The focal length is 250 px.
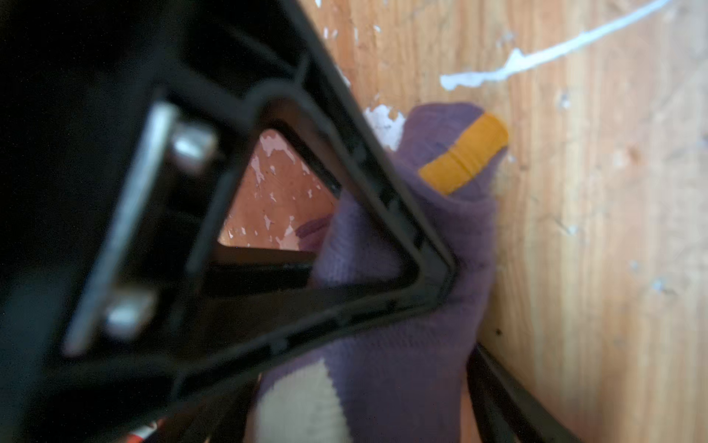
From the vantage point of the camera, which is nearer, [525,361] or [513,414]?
[513,414]

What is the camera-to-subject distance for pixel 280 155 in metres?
0.142

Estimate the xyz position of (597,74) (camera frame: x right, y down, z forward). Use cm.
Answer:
(5.9, -3.2, 6.2)

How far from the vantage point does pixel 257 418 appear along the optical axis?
0.074 meters

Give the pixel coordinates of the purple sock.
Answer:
[414, 345]

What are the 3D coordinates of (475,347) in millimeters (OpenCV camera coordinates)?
(41, 44, 88)

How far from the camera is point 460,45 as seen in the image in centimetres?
7.8

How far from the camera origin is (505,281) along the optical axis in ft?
0.278

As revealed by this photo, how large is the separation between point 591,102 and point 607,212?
0.089 ft

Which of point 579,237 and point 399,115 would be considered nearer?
point 579,237

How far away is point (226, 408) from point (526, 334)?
0.318 ft

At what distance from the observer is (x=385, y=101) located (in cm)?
9.7

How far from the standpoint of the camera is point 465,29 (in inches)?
3.00

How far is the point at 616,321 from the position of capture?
0.229 feet

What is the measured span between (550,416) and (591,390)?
3.0cm

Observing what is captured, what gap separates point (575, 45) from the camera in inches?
2.48

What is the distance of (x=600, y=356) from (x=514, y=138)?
66mm
